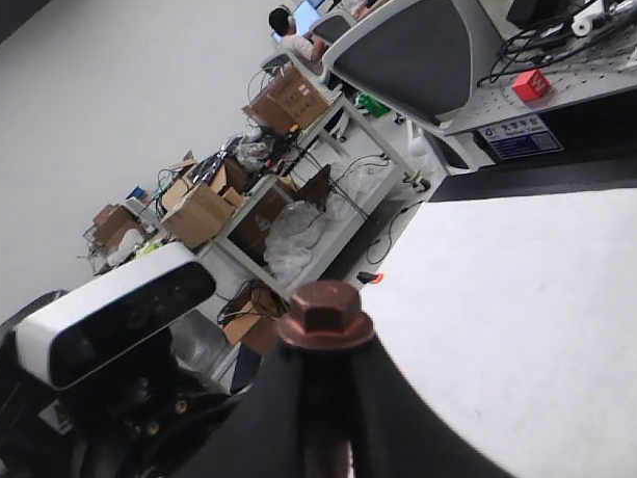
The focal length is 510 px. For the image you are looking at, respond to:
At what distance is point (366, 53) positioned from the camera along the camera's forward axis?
4.454 ft

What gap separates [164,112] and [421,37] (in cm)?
288.9

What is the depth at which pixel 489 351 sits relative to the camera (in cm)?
53.2

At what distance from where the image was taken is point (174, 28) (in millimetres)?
3704

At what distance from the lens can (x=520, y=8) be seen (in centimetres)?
86.2

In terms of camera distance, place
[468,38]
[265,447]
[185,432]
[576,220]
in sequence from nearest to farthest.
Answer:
1. [265,447]
2. [185,432]
3. [576,220]
4. [468,38]

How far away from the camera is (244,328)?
103.76 inches

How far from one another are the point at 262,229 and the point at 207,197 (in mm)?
680

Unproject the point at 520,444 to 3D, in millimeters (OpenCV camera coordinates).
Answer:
(168, 170, 437)

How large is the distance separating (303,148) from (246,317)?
3.112ft

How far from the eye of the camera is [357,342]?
0.345ft

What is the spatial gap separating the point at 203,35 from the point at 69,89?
1.021 metres

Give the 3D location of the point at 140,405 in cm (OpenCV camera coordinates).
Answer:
(-8.0, 7.5, 23.7)

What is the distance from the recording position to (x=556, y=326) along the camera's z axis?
0.491 meters

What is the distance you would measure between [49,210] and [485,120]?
3.509 m

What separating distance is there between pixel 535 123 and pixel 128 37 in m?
3.583

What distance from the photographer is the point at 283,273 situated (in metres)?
2.835

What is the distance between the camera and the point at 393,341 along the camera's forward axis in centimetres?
66.4

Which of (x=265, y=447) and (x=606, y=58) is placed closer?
(x=265, y=447)

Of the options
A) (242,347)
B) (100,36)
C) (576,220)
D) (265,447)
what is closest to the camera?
(265,447)

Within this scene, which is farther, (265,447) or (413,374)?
(413,374)

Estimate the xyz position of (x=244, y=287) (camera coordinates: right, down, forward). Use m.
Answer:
(-0.415, 0.271, 2.887)

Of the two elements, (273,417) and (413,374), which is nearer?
(273,417)
